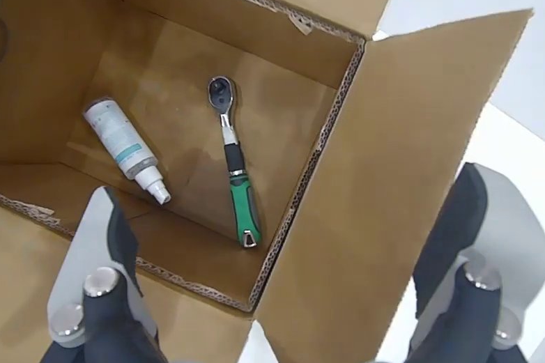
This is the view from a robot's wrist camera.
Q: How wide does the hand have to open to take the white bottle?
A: 35 mm
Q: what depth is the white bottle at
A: 365 mm
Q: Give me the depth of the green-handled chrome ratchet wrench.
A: 388 mm
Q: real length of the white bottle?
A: 137 mm
